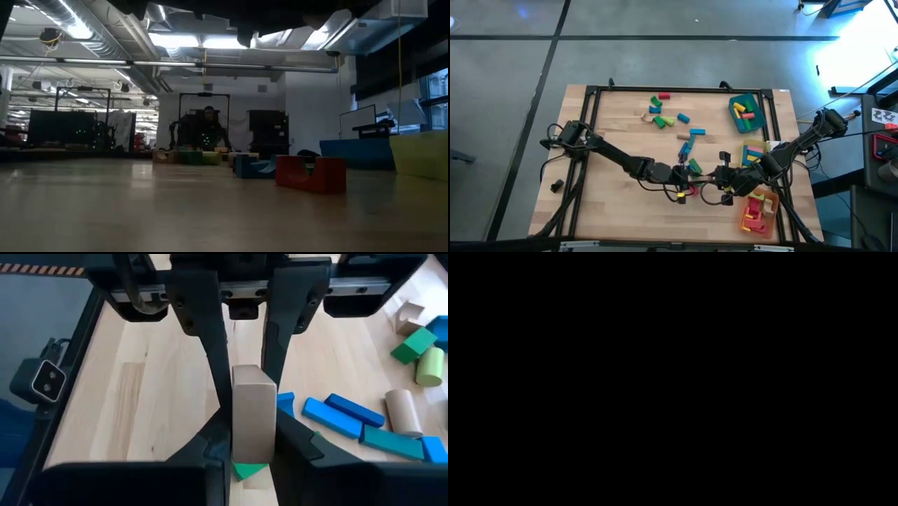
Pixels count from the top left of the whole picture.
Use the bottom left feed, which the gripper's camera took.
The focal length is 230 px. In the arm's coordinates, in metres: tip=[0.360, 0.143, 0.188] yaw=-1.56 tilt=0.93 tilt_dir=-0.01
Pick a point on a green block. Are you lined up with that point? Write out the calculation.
Green block: at (246, 470)
Where the gripper would land, going straight down: (244, 417)
Offset right in the picture ≈ 0.019 m
Offset up in the picture ≈ 0.008 m, after correcting for the viewing angle (in raw pixels, the point is below the landing spot)
Picture right, in the arm's axes = (cos(yaw), sin(yaw)) = (cos(-1.56), sin(-1.56)) = (0.011, -1.000)
Picture up, in the arm's axes = (-sin(yaw), cos(yaw)) = (1.000, 0.011)
Move = offset right × picture right + offset up × picture up = 0.019 × (0.011, -1.000) + 0.008 × (1.000, 0.011) = (0.008, -0.019) m
Goal = tip + move = (0.360, 0.143) + (0.008, -0.019) = (0.368, 0.124) m
Length of the move = √(0.008² + (-0.019)²) = 0.021 m
Lined up (within 0.02 m)? 0.021 ≥ 0.02, so no
